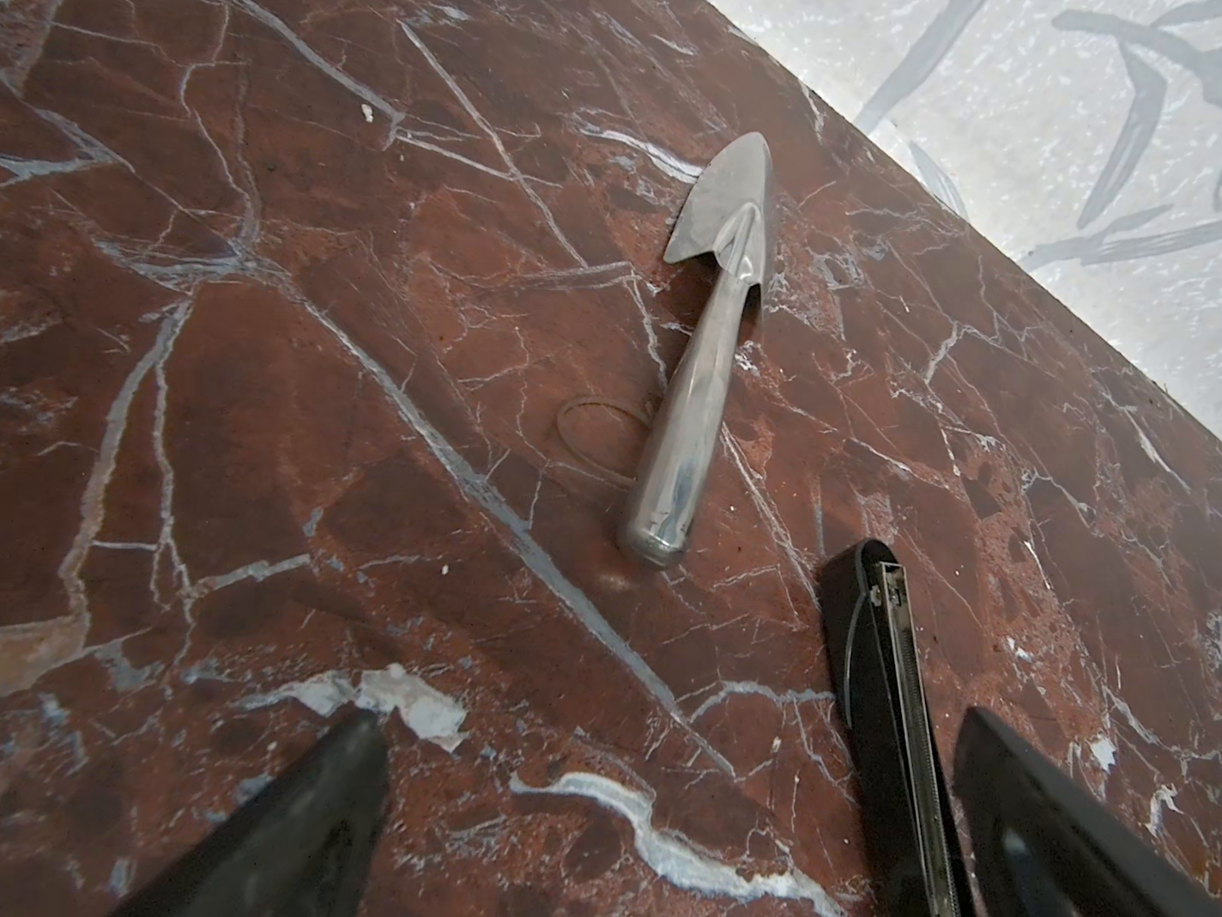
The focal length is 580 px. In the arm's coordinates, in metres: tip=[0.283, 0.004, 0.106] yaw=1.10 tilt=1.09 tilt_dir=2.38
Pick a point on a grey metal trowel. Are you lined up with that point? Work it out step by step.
Grey metal trowel: at (704, 367)
Going straight down, the gripper lands at: (499, 770)
Gap right in the image: about 0.055 m
Gap up in the image: about 0.131 m
Image right, in the arm's axes = (cos(yaw), sin(yaw)) = (cos(1.10), sin(1.10)) = (0.454, 0.891)
Image up, in the arm's axes = (-sin(yaw), cos(yaw)) = (-0.891, 0.454)
Move = gap right * image right + gap up * image up = 0.055 * (0.454, 0.891) + 0.131 * (-0.891, 0.454) = (-0.092, 0.108) m
Goal = tip + move = (0.283, 0.004) + (-0.092, 0.108) = (0.191, 0.112) m
Distance to move = sqrt((-0.092)^2 + 0.108^2) = 0.142 m
Lined up (within 0.02 m)? 0.142 >= 0.02, so no
